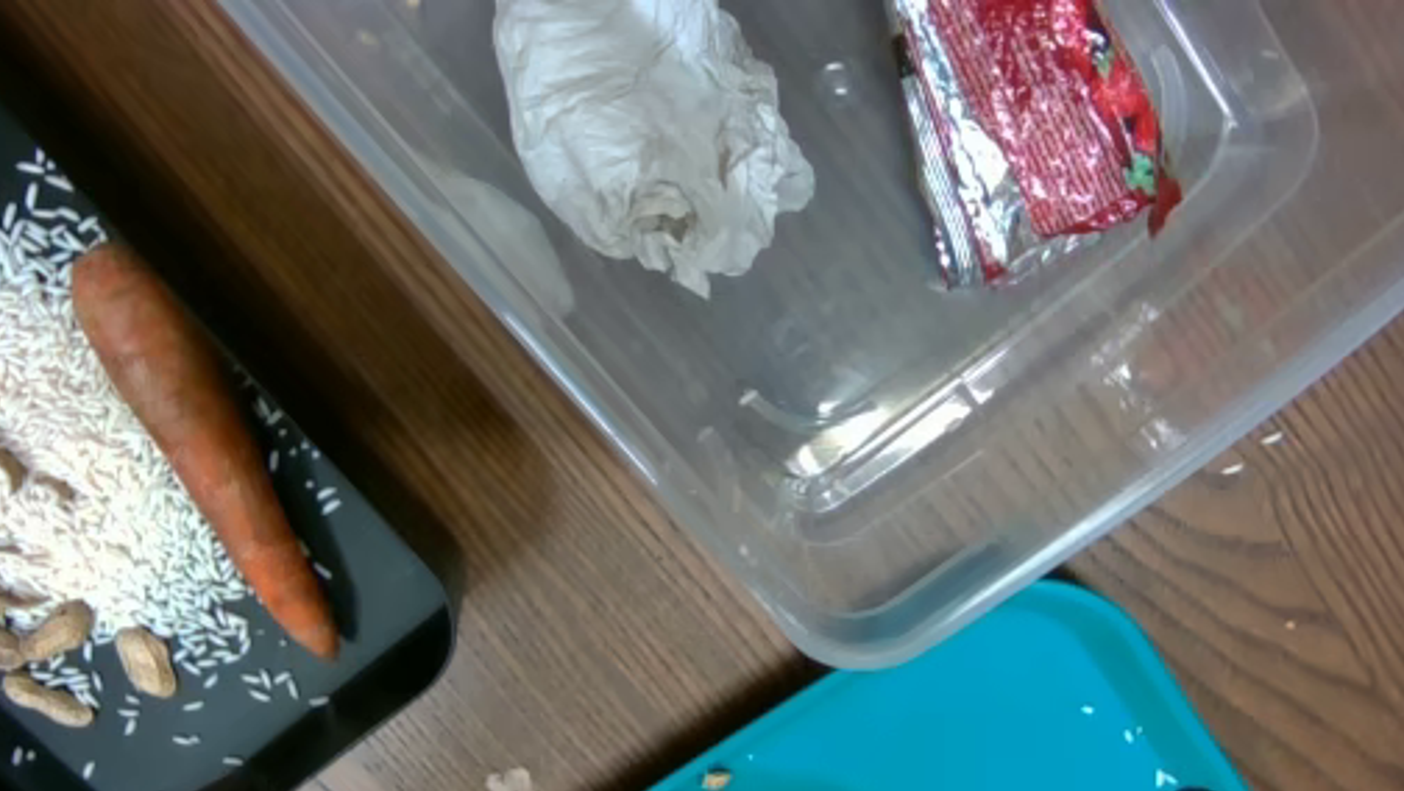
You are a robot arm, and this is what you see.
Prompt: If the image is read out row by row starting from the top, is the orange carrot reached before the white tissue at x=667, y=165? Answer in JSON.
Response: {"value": "no"}

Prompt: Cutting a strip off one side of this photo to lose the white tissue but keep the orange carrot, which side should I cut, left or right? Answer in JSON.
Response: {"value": "right"}

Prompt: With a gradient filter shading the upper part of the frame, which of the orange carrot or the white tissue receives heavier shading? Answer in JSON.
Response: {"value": "the white tissue"}

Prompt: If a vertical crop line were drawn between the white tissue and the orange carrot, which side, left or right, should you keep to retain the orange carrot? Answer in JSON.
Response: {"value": "left"}

